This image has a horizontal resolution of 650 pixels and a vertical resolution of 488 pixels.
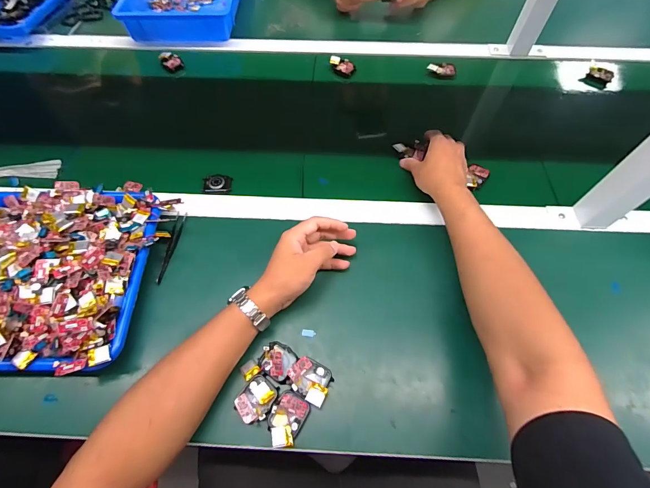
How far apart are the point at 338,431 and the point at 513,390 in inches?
7.41

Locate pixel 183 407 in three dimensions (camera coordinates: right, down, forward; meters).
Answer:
(-0.144, 0.166, 0.346)

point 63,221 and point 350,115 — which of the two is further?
point 350,115

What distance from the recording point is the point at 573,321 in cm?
48.0

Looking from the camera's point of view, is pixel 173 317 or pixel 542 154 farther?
pixel 542 154

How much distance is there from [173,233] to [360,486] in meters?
0.48

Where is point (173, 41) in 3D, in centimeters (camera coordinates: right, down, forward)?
(-33.3, -44.2, 72.3)

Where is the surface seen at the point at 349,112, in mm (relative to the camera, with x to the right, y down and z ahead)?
(79, -444, 1132)

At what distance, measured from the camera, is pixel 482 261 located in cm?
37.9

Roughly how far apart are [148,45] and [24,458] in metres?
0.81

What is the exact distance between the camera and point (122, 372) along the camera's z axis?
1.384 ft

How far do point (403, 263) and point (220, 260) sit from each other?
0.824ft

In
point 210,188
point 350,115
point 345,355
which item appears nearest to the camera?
point 345,355

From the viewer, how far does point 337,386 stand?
40.8 cm

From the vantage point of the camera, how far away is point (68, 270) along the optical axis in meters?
0.40

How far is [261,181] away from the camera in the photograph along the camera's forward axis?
2.675 ft

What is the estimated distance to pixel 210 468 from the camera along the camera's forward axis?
0.57 meters

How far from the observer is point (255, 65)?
2.390ft

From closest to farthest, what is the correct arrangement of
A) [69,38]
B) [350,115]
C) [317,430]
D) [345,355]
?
[317,430] < [345,355] < [69,38] < [350,115]

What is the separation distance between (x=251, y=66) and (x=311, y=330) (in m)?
0.60

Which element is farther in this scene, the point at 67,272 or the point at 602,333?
the point at 602,333

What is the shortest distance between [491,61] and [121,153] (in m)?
0.82

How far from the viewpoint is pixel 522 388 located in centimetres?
30.4
